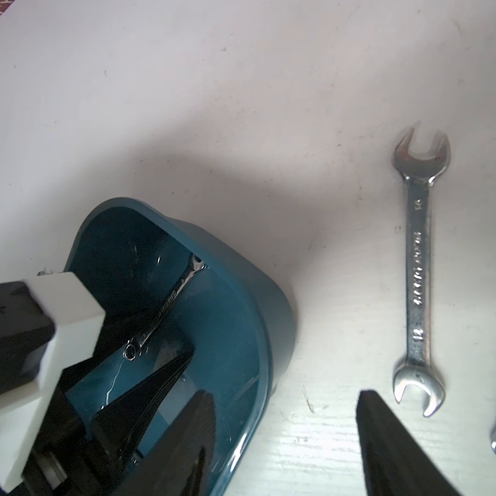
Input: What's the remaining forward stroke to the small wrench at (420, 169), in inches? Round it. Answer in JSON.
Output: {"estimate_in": 4}
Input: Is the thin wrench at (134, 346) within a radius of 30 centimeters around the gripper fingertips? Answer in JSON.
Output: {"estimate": true}
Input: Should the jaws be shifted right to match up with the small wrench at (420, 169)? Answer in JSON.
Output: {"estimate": true}
